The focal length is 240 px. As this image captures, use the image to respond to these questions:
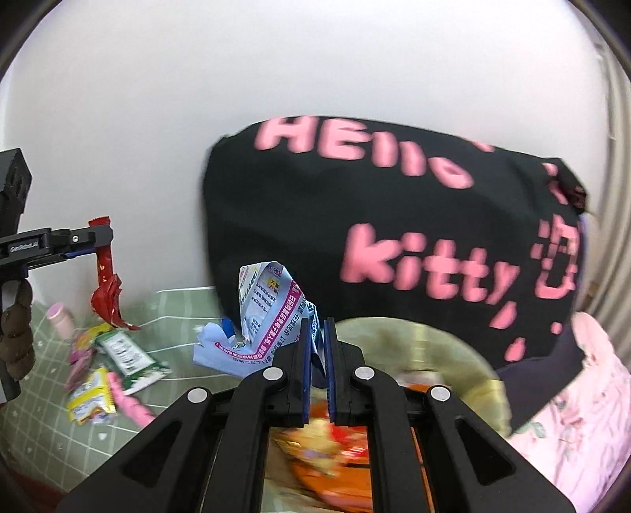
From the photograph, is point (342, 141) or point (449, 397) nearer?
point (449, 397)

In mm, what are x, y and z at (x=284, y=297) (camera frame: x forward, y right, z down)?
(127, -16, 17)

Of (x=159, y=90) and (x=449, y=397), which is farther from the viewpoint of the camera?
(x=159, y=90)

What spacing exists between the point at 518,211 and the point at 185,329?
1.731 feet

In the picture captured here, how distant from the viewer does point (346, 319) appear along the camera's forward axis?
0.279m

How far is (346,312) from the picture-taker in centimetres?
27.6

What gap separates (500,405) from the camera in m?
0.136

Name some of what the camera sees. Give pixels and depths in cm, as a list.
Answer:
- yellowish trash bag (429, 347): 21.8 cm
- green checked cloth (180, 304): 33.9 cm
- blue-white paper packet (267, 304): 12.7 cm

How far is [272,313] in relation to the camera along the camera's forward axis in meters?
0.126

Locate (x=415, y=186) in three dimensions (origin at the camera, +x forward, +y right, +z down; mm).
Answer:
(254, 116, -92)

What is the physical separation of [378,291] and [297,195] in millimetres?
138

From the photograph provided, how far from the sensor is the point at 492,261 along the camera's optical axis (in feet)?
0.908

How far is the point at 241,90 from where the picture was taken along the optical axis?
0.825 feet

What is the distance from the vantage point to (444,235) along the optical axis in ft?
0.853

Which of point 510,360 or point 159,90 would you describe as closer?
point 159,90

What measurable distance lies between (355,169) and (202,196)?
0.643 ft

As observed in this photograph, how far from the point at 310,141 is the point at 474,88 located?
0.355 metres

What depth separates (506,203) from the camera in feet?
0.865
